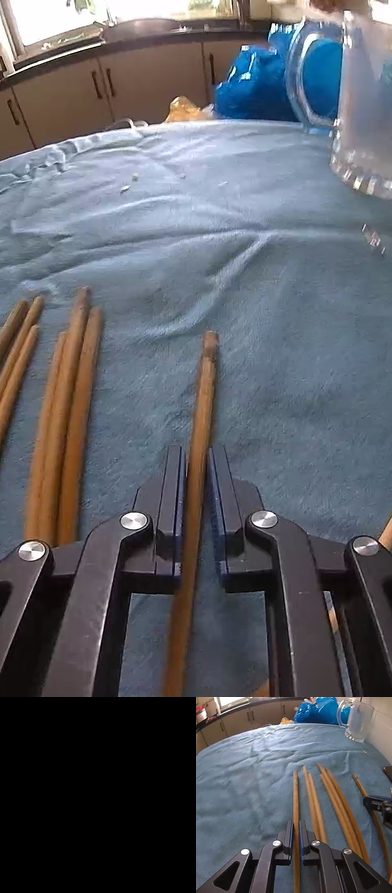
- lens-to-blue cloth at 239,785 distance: 0.16m
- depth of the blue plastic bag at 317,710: 0.41m
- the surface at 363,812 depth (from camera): 0.14m
